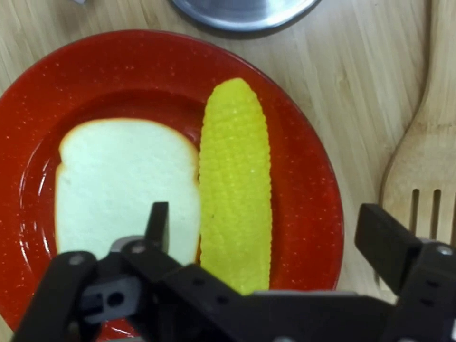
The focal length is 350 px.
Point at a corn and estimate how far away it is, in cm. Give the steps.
Pixel: (235, 150)
Opposite edges: (199, 186), (270, 186)
Size in the image = 270 - 199 = 71 px
True size ≈ 3.8 cm
Depth = focal length × true size / size in the image = 350 × 3.8 / 71 = 18.7 cm
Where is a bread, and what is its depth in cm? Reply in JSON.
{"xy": [128, 167], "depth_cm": 22.5}
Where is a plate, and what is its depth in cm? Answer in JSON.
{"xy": [126, 74], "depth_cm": 21.7}
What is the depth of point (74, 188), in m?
0.236
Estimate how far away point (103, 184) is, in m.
0.231
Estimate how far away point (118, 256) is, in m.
0.116
